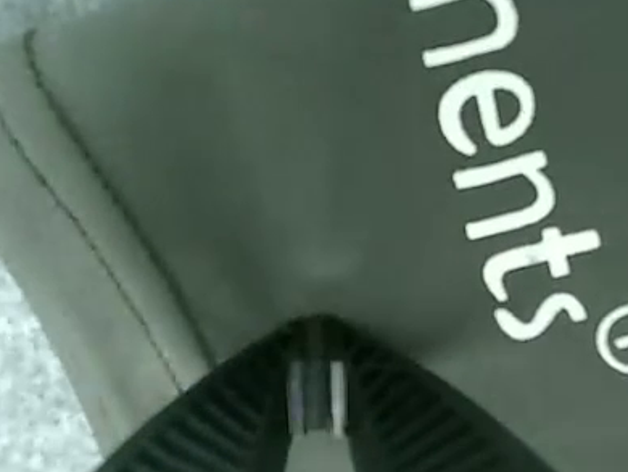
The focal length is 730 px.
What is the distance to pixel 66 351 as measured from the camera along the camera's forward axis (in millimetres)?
138

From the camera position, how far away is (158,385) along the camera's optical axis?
0.450 ft

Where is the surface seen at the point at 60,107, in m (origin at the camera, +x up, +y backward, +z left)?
(0.022, -0.124, 0.042)

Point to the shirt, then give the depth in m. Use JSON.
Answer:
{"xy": [337, 116], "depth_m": 0.121}

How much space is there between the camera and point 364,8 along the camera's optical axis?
0.115 metres

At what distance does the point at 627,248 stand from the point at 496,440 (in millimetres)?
46

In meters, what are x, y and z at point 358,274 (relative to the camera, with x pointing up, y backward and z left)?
(-0.007, -0.129, -0.008)

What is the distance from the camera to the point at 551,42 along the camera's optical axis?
11.4 cm

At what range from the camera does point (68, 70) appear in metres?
0.122

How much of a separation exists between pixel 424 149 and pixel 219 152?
3.5cm

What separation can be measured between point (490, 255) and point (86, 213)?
70mm

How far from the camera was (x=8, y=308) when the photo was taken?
0.149 meters

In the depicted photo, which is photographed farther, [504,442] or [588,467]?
[588,467]

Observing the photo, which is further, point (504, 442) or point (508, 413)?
point (508, 413)

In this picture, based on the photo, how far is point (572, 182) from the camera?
0.397 feet

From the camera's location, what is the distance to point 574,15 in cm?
11.3
